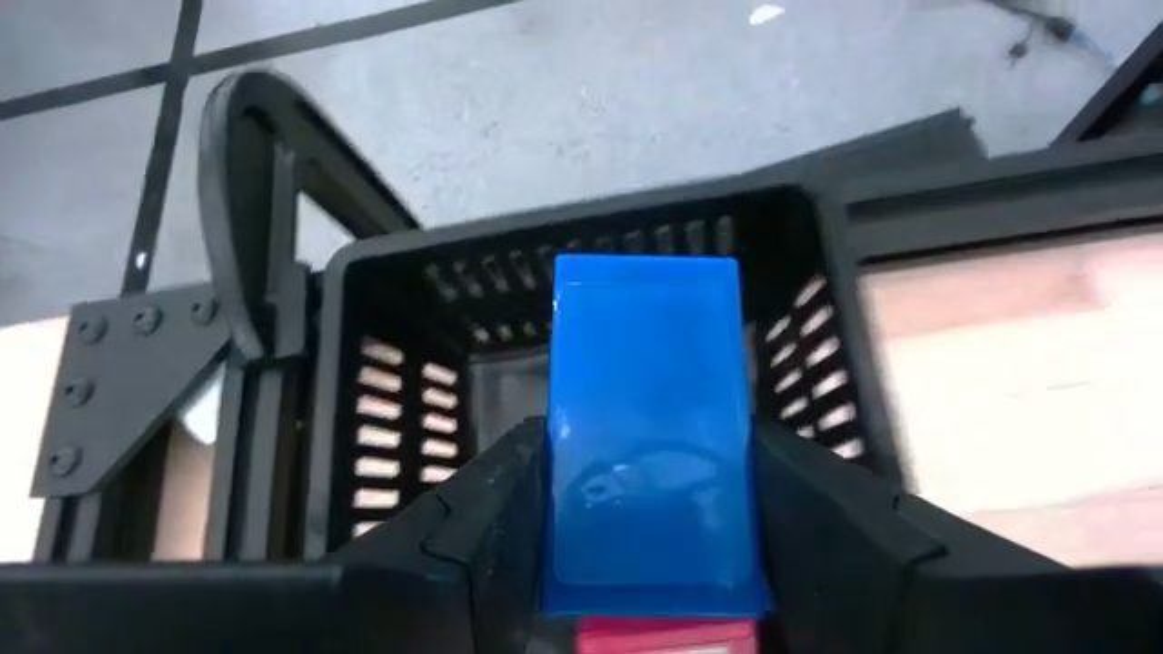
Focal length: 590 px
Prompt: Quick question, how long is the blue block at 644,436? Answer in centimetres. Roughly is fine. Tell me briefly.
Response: Estimated 6 centimetres.

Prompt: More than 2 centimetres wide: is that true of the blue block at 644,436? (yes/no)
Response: Yes.

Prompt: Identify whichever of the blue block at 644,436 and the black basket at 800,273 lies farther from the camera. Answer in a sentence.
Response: I'd go with the black basket.

